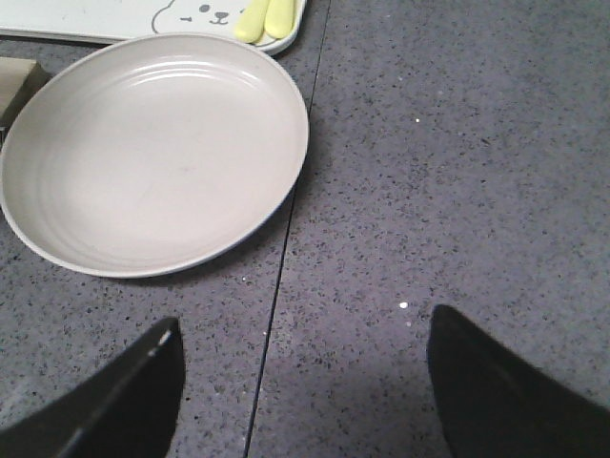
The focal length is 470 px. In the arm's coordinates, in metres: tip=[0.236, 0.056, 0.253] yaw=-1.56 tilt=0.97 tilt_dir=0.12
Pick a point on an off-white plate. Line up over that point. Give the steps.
Off-white plate: pixel (162, 148)
Going straight down, the gripper lands at: (356, 439)
Error right in the picture ≈ -0.118 m
Error up in the picture ≈ 0.190 m
Picture right, in the arm's axes = (cos(yaw), sin(yaw)) = (cos(-1.56), sin(-1.56)) = (0.011, -1.000)
Picture up, in the arm's axes = (-sin(yaw), cos(yaw)) = (1.000, 0.011)
Move = error right × picture right + error up × picture up = -0.118 × (0.011, -1.000) + 0.190 × (1.000, 0.011) = (0.189, 0.120) m
Goal = tip + move = (0.236, 0.056) + (0.189, 0.120) = (0.425, 0.176) m
Length of the move = √(0.189² + 0.120²) = 0.224 m
Lined up to begin with (within 0.02 m)? 0.224 ≥ 0.02, so no
